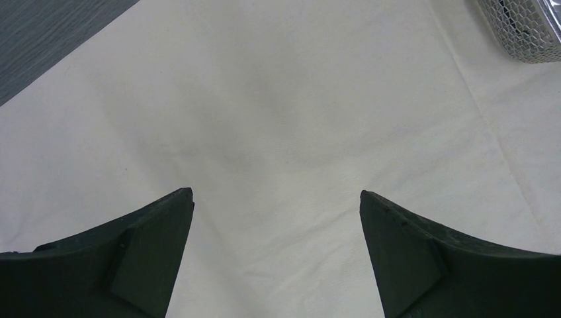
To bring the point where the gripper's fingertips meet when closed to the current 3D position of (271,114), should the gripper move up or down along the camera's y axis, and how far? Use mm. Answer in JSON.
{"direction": "up", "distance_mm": 65}

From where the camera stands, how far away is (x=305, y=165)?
0.978 feet

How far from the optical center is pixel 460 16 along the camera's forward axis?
10.24 inches

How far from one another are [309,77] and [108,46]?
217 mm

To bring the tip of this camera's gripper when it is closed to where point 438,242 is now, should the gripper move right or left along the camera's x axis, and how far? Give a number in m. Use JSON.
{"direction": "right", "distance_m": 0.046}

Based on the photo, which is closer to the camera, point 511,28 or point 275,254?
point 511,28

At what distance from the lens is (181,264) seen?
333 mm

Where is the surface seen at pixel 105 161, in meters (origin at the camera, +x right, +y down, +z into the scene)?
(-0.199, 0.001, 0.323)

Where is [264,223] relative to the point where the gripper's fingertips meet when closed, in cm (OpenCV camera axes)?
(-1.4, 5.1, 16.4)

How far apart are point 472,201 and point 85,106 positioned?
42.5cm

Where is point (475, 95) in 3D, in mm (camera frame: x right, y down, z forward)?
(186, -62, 269)

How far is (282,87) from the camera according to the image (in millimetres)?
288

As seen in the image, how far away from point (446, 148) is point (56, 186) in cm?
43.5

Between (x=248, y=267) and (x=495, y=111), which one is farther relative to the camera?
(x=248, y=267)

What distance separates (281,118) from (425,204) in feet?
0.563

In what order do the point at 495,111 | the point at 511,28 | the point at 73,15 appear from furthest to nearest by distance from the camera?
the point at 73,15
the point at 495,111
the point at 511,28

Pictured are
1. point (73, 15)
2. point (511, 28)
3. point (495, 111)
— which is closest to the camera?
point (511, 28)

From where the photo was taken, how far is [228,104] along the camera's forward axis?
0.297m

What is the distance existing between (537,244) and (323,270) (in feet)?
0.710

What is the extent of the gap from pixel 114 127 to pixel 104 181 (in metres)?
0.065

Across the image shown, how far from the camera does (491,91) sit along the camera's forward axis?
0.875 ft

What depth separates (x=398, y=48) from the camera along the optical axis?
0.270 meters

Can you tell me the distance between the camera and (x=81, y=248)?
0.233 feet

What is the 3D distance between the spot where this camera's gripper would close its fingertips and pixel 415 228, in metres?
0.074

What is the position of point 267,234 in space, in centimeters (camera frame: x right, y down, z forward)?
(-1.4, 8.1, 31.5)

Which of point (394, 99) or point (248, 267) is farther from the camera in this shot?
point (248, 267)

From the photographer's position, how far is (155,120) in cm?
30.9
